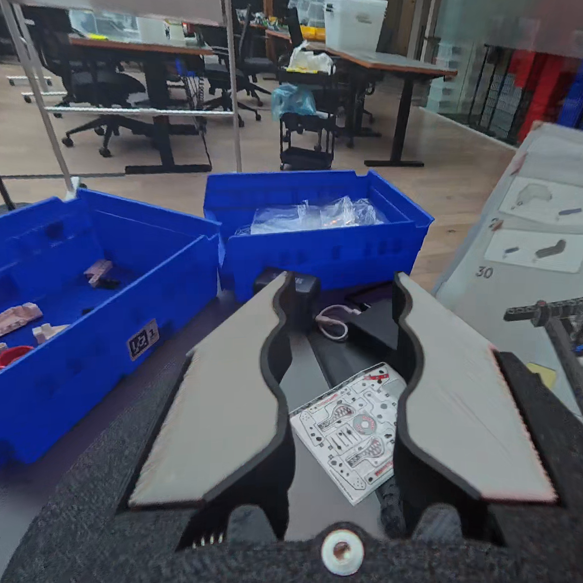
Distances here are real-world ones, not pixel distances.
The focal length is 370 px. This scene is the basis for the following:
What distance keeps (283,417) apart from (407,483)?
29 millimetres

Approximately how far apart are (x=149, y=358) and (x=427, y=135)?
478.3cm

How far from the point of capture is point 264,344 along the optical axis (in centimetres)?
9.8

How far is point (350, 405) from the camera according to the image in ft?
1.20

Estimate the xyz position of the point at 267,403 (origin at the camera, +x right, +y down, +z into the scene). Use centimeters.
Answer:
(-0.4, 2.4, 8.0)

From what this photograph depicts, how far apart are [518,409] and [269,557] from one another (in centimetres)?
5.6

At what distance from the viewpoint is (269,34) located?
4.94 meters

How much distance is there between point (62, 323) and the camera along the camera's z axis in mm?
476

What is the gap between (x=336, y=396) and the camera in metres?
0.38

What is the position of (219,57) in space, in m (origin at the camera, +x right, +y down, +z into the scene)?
(-0.656, -2.270, 3.934)

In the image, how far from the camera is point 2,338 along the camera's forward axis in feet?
1.49

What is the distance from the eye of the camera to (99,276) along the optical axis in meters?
0.54

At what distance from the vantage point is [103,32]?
2.47 metres

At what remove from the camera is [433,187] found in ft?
9.75

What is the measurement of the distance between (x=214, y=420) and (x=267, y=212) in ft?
1.85

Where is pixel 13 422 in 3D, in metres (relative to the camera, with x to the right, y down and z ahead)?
(-0.197, 0.096, 0.299)

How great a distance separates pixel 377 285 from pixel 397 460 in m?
0.49
